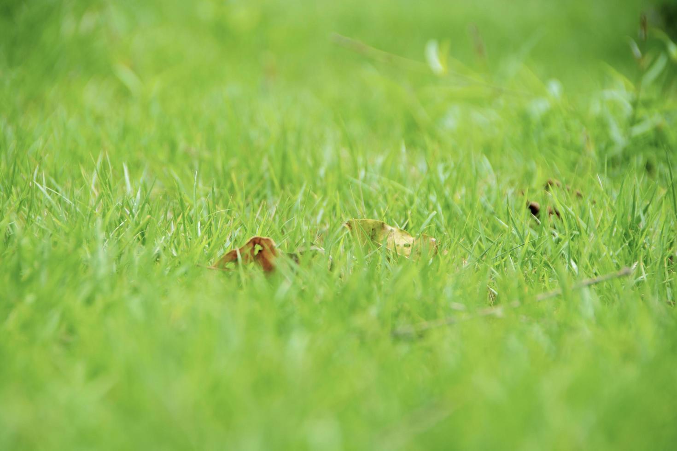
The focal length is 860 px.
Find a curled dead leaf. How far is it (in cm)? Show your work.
Pixel: (263, 254)
Edges: (211, 266), (323, 250)
Apparent span = √((323 - 211)² + (266 - 250)²) = 113 px
True span ≈ 8.4 cm
Distance from the camera = focal length × true span / apparent span = 860 × 8.4 / 113 = 63.9 cm
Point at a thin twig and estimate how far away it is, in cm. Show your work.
Pixel: (499, 309)
Edges: (394, 336), (633, 269)
Apparent span = √((633 - 394)² + (336 - 269)²) = 248 px
True span ≈ 16.5 cm
Distance from the camera = focal length × true span / apparent span = 860 × 16.5 / 248 = 57.2 cm
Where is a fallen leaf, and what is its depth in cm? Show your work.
Pixel: (390, 236)
Edges: (343, 224), (436, 249)
Apparent span = √((436 - 343)² + (249 - 224)²) = 96 px
True span ≈ 7.8 cm
Distance from the camera = focal length × true span / apparent span = 860 × 7.8 / 96 = 69.9 cm
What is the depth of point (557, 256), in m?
0.68
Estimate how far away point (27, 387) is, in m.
0.49
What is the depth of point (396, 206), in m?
0.76
